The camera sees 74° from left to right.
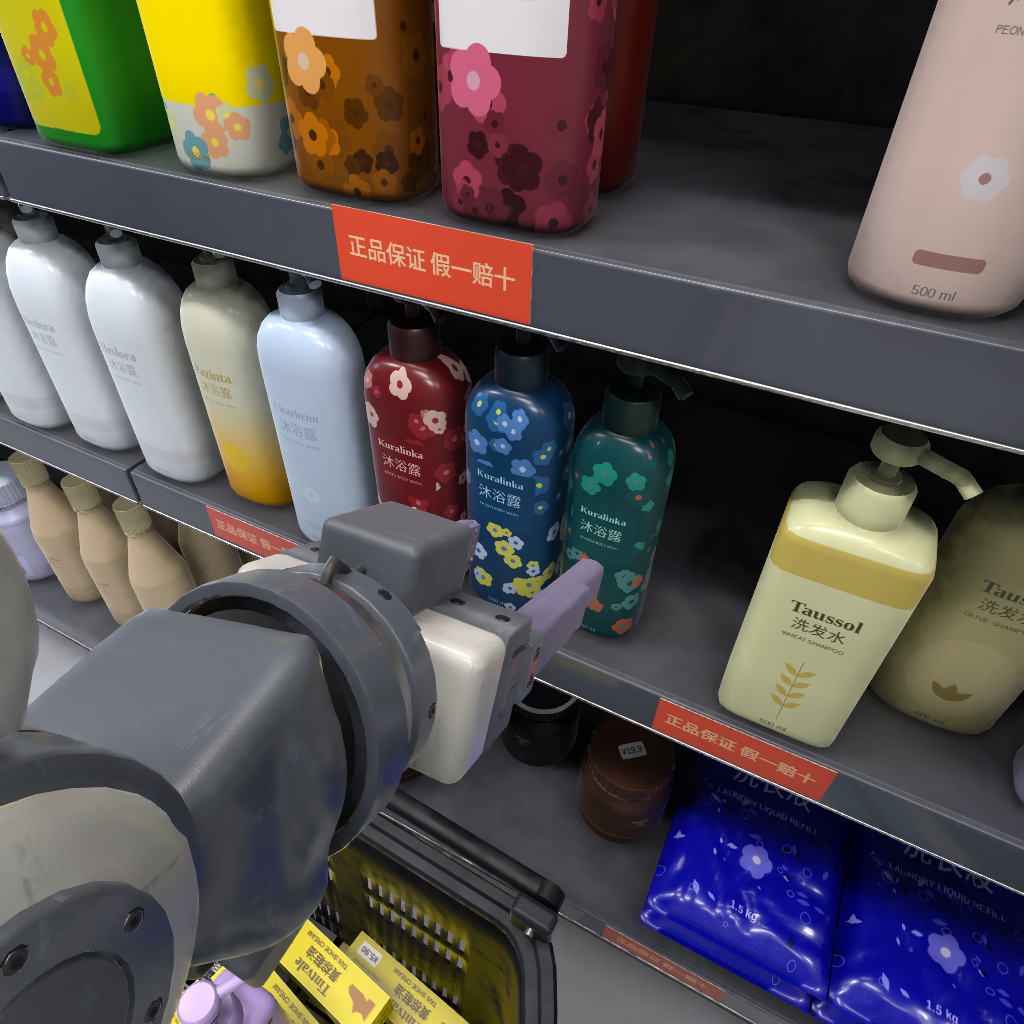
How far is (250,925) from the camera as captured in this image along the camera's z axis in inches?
4.85

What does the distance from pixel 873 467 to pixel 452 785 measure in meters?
0.697

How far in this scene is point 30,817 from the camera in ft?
0.264

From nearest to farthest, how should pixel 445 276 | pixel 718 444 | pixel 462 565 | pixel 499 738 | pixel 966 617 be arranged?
pixel 462 565 → pixel 445 276 → pixel 966 617 → pixel 718 444 → pixel 499 738

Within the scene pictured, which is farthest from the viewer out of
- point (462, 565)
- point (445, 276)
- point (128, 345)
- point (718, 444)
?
point (718, 444)

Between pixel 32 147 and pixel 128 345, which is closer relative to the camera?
pixel 32 147

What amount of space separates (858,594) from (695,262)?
19.5cm

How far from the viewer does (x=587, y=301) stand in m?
0.332

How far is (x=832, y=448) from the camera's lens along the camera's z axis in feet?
2.364

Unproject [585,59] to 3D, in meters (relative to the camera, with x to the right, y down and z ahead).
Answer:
(0.032, -0.195, 0.291)

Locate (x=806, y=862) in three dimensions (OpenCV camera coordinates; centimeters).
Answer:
(30.8, 36.6, 70.7)

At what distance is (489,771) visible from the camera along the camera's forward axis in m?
0.890

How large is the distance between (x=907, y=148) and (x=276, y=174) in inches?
13.43

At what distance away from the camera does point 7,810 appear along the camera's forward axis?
0.079 metres

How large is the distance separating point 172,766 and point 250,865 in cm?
2.4

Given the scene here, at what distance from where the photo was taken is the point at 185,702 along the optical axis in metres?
0.126

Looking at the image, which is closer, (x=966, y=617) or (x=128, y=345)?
(x=966, y=617)

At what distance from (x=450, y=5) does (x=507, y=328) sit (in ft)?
1.887

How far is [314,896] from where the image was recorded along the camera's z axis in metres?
0.141

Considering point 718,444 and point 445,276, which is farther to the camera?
point 718,444

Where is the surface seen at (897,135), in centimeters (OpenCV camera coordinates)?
(14.9, -14.6, 26.2)

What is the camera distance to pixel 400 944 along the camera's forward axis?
2.183 feet

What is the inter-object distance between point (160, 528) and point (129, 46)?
747 millimetres
